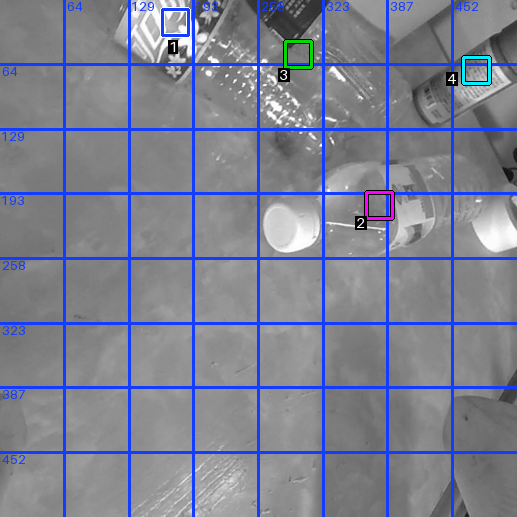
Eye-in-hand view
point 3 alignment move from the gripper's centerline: Right by 4.3 cm, up by 5.4 cm.
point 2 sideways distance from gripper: Right by 9.0 cm.
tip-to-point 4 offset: Right by 23.1 cm, up by 3.3 cm, forward by 37.7 cm.
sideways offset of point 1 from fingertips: Left by 3.4 cm.
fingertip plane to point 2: 17.9 cm.
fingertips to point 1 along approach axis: 19.1 cm.
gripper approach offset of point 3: 25.5 cm.
